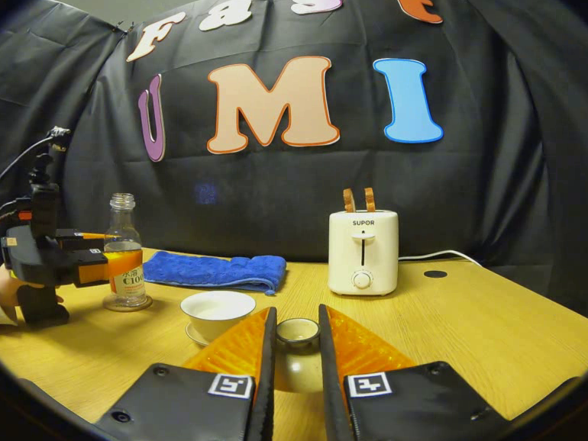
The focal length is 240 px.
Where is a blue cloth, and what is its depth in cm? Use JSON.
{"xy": [243, 273], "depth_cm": 46.7}
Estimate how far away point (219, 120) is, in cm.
69.5
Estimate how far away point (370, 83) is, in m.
0.603
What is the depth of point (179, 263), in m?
0.557
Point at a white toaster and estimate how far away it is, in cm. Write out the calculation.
Pixel: (362, 268)
Edge pixels: (328, 252), (398, 252)
Size in pixels = 398 - 328 = 70 px
Actual size ~ 12.6 cm
Depth = focal length * actual size / size in pixels = 240 * 12.6 / 70 = 43.2 cm
